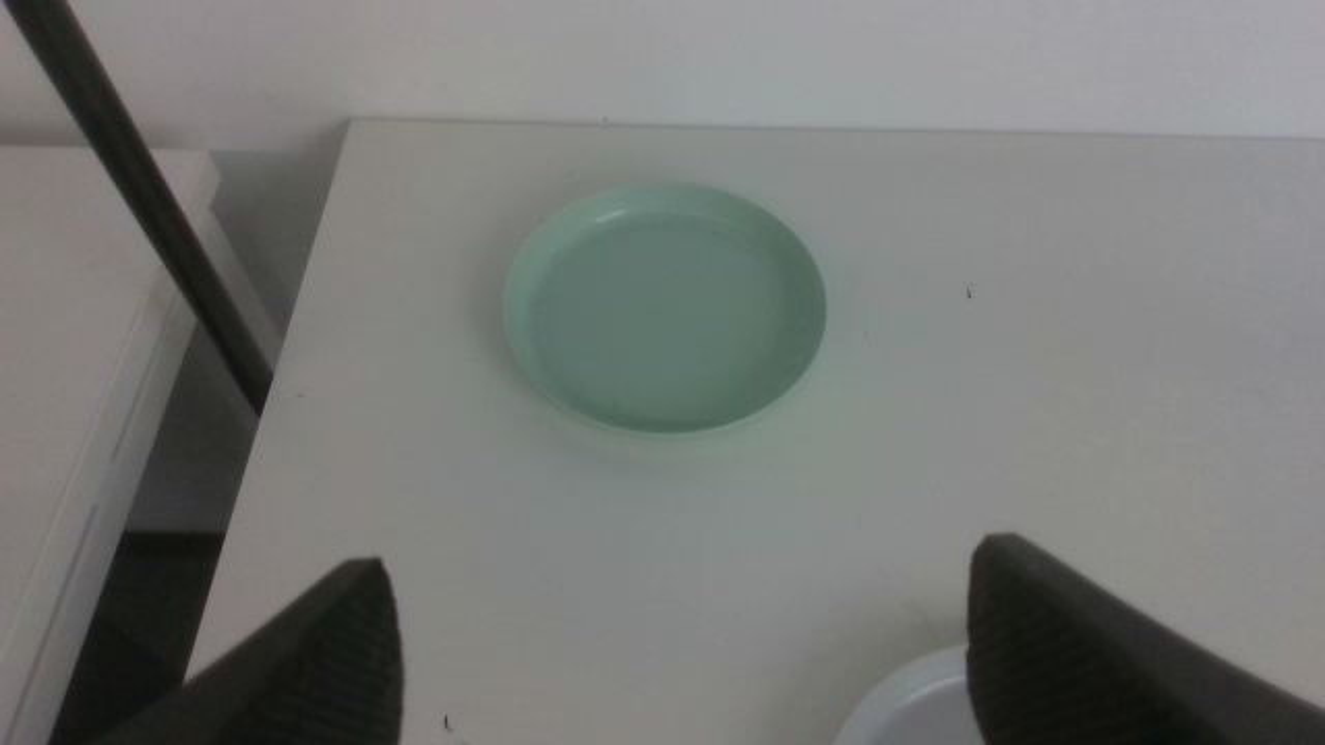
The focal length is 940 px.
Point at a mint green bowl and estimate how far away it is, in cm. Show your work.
Pixel: (665, 311)
Endpoints: (504, 307), (825, 307)
Apparent size = 825 − 504 = 321 px
Real size ≈ 18.7 cm
Distance = focal length × real size / apparent size = 940 × 18.7 / 321 = 54.8 cm
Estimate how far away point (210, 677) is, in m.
0.09
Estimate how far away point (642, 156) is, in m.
0.64
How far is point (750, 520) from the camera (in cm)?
48.3
